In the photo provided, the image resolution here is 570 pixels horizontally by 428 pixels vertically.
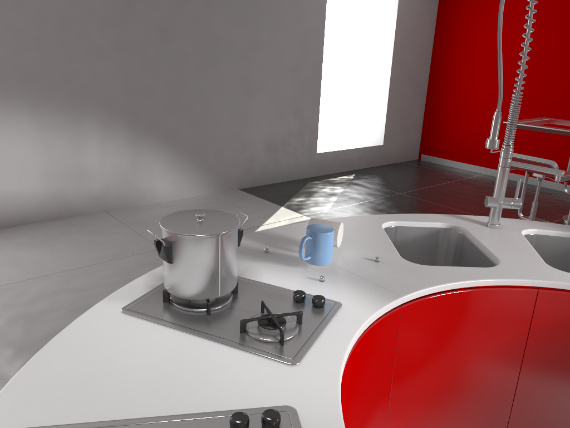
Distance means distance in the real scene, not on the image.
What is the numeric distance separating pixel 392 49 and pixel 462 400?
5.84 m

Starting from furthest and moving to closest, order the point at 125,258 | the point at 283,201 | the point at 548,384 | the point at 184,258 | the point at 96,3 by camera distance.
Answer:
the point at 283,201 → the point at 96,3 → the point at 125,258 → the point at 548,384 → the point at 184,258

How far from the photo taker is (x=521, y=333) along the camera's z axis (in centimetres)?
148

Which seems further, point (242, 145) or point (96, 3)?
point (242, 145)

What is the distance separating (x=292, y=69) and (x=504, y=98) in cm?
293

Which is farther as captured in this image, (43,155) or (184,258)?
(43,155)

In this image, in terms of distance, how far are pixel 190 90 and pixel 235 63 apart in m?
0.60

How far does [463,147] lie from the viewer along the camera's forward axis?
7.03 m

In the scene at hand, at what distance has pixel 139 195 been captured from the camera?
15.6ft

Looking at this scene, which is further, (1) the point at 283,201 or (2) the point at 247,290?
(1) the point at 283,201

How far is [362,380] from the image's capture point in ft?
4.00

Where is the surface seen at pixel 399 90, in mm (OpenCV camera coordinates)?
(1601, -1725, 6907)

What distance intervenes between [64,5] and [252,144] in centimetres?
227

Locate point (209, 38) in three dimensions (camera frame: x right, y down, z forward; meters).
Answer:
(-0.73, -1.71, 4.80)

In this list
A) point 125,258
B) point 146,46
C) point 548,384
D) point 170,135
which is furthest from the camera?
point 170,135

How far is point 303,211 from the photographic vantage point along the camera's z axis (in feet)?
15.9

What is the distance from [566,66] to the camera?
230 inches

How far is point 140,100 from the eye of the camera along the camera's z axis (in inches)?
178

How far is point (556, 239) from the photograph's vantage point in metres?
1.87

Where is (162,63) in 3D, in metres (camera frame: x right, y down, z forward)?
(-1.13, -1.39, 4.56)

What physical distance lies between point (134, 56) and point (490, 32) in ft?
15.2

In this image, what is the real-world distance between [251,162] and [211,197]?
67 cm

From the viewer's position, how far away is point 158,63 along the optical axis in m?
4.54
